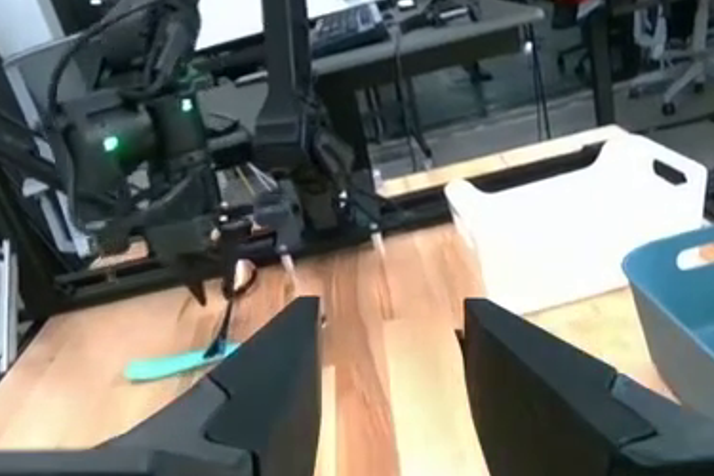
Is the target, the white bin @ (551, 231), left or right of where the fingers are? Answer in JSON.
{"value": "right"}

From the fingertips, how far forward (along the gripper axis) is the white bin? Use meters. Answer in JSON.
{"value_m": 0.352}

